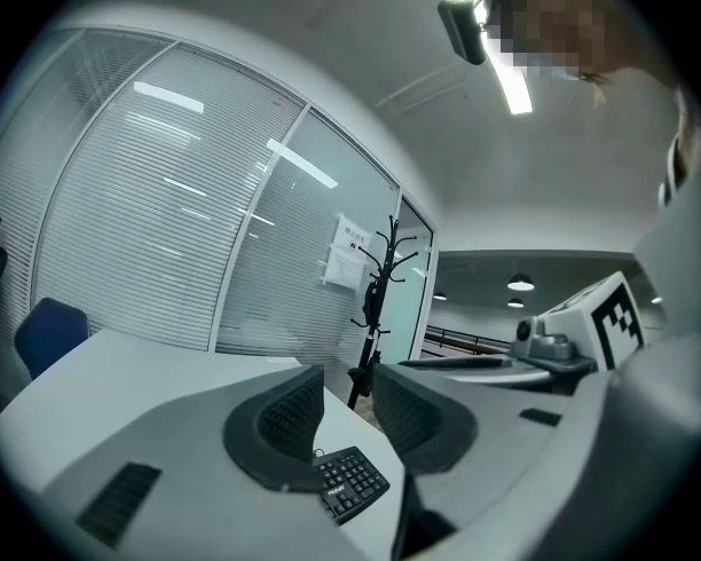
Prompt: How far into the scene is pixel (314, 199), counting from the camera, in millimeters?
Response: About 990 mm.

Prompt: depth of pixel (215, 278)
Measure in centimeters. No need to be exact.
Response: About 68 cm.

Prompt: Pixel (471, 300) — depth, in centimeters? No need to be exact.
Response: About 514 cm.

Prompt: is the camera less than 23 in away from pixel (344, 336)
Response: No.

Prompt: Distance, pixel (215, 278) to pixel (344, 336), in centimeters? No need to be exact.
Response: About 89 cm.

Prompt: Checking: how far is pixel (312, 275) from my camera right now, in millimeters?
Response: About 1020 mm.

